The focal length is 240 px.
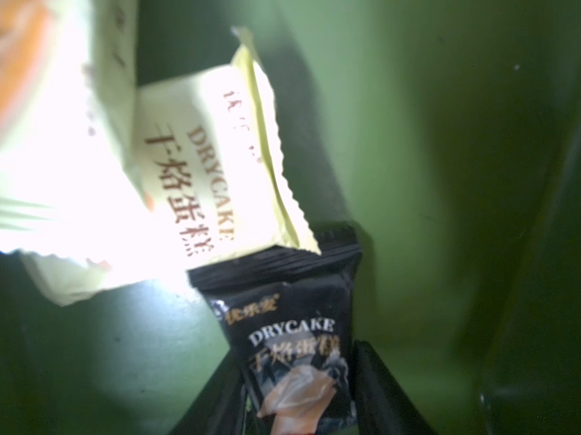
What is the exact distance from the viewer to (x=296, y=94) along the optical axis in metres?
0.071

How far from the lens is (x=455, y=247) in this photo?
9.0cm

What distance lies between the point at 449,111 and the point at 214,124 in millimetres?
72

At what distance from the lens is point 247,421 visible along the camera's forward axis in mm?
84

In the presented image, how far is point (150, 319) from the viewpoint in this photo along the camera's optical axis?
9.2 cm

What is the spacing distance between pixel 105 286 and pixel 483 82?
0.125 metres

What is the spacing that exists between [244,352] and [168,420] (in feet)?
0.212

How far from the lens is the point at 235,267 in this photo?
0.074 m

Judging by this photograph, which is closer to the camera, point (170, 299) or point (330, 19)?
point (330, 19)

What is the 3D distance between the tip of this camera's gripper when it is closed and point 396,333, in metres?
0.040

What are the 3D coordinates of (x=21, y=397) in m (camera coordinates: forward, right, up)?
(0.090, -0.094, -0.059)

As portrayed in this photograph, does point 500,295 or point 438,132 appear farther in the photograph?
point 500,295

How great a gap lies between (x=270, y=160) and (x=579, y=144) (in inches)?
4.16

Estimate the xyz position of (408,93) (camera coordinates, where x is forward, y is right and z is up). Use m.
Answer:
(0.073, 0.036, 0.036)

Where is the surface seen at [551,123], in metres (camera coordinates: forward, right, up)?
(0.080, 0.090, 0.030)

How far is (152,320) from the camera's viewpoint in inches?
3.65

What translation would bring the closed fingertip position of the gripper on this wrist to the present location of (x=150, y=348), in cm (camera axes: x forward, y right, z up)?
(0.0, -5.7, 0.3)

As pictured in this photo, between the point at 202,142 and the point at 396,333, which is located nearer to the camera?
the point at 202,142

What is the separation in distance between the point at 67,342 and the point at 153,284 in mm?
37

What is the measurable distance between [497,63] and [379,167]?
0.046 m

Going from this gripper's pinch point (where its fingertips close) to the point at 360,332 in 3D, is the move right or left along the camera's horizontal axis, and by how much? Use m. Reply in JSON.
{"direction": "right", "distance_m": 0.024}

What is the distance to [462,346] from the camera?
104 millimetres

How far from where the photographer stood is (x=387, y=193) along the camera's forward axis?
8.2cm

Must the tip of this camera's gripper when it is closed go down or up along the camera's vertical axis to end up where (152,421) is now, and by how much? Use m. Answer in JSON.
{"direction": "down", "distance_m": 0.031}

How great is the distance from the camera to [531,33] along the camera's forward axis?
0.071 metres
